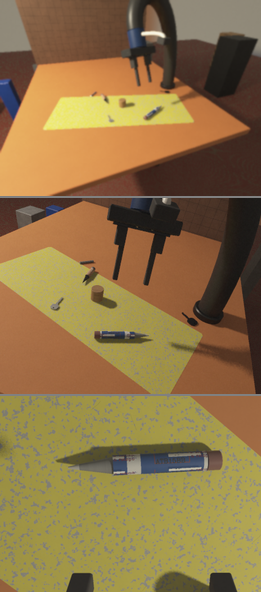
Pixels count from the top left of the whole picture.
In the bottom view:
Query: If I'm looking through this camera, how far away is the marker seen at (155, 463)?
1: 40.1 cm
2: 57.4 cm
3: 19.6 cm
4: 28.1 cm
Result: 4
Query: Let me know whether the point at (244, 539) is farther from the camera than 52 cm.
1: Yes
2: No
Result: 2
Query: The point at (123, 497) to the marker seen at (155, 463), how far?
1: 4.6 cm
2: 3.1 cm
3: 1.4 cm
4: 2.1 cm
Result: 1
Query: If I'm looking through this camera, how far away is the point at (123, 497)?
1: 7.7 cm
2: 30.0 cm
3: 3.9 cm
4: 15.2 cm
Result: 2
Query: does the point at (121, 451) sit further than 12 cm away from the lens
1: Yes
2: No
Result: 1
